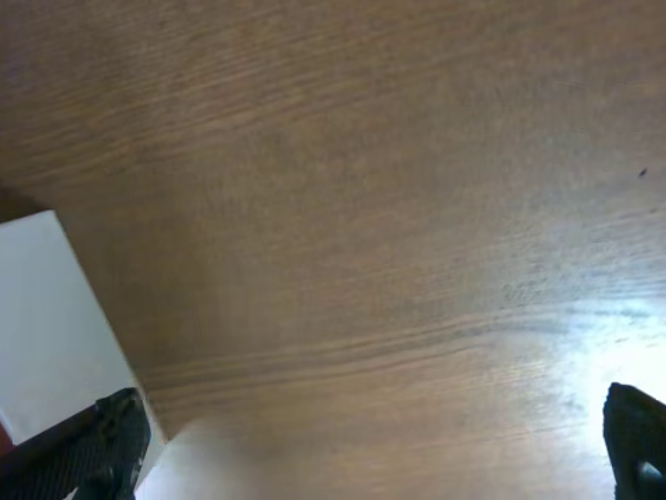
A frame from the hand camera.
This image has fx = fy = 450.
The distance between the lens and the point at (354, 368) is 30.6 centimeters.
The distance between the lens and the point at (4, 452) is 37.1 centimeters.
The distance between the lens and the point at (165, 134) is 27.4 centimeters.
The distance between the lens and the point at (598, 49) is 22.7 centimeters.
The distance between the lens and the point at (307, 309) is 29.7 centimeters.
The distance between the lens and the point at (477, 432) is 30.9 centimeters.
